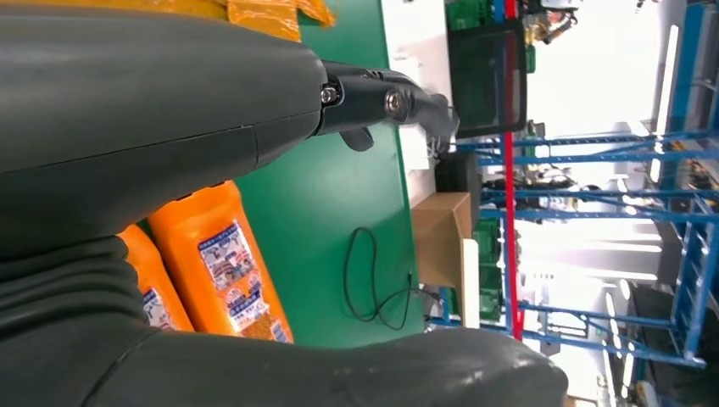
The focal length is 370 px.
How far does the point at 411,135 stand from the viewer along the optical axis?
0.896 m

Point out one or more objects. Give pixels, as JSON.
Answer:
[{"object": "orange bottle", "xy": [225, 262]}]
